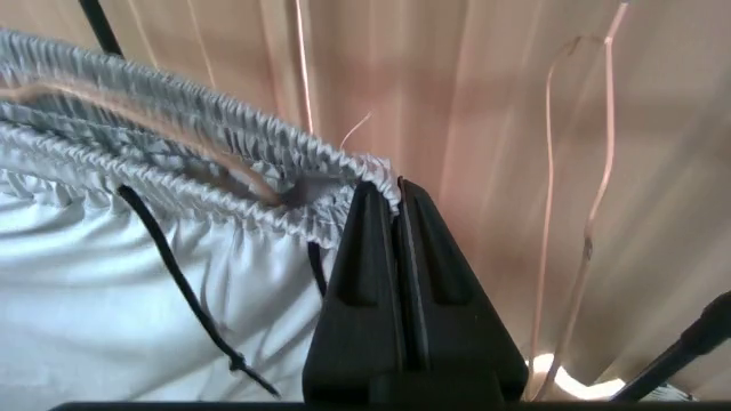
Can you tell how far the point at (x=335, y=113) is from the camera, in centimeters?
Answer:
73.3
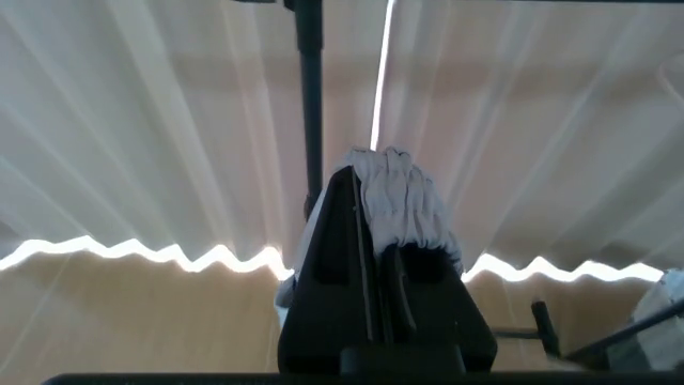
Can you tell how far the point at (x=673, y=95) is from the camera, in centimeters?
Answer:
62.7
